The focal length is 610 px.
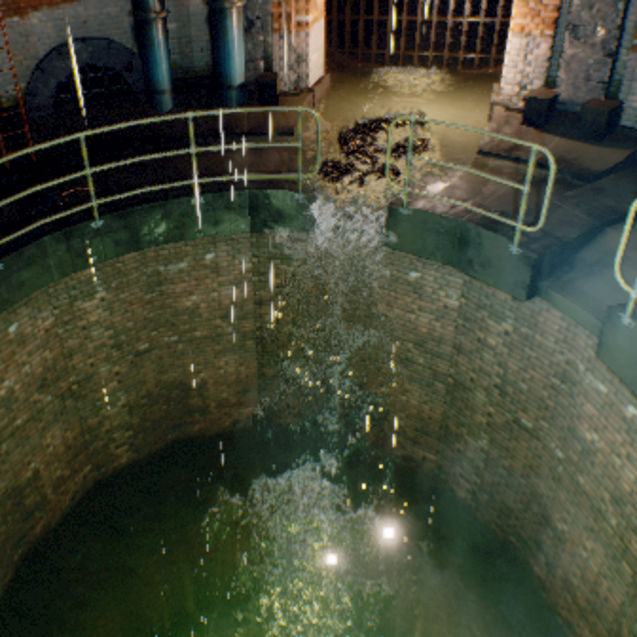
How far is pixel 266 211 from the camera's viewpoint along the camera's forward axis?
28.0ft

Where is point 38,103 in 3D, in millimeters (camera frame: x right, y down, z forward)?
(-4775, -3662, 9352)

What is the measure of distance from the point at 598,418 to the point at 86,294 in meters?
6.62

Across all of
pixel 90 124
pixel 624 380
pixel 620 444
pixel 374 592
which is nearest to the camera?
pixel 624 380

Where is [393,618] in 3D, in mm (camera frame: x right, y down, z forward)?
(1371, 6020, 14145)

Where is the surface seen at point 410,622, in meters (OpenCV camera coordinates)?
(1.68, 5.95, 13.88)

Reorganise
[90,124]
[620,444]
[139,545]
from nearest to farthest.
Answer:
[620,444] → [90,124] → [139,545]

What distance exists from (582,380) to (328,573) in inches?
339

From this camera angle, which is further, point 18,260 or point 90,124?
point 90,124

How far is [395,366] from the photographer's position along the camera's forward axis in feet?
33.2

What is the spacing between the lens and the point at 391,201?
8288 mm

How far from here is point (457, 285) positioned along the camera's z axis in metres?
8.70

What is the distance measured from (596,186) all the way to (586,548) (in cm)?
449

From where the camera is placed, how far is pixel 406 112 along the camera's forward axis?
11338 millimetres

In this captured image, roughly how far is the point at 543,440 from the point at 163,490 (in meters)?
6.78

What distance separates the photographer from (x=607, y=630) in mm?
8469

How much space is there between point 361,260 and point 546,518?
4.14m

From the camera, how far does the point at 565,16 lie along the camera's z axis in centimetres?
893

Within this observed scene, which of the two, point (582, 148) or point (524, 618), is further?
point (524, 618)

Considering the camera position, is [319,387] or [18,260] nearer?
[18,260]

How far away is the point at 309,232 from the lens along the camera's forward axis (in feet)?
28.6

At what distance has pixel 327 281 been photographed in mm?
9577

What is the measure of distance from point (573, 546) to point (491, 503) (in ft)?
5.08
